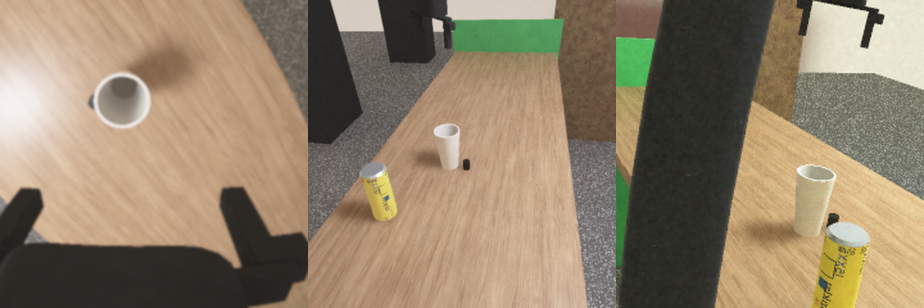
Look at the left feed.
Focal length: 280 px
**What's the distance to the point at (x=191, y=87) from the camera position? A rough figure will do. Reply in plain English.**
About 439 millimeters from the camera.

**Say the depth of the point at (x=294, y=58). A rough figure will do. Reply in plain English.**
1151 millimeters from the camera.

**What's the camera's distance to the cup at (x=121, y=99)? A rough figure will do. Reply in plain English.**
Around 426 millimeters.

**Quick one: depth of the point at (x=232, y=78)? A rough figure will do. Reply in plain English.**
The point at (x=232, y=78) sits about 438 millimeters away.

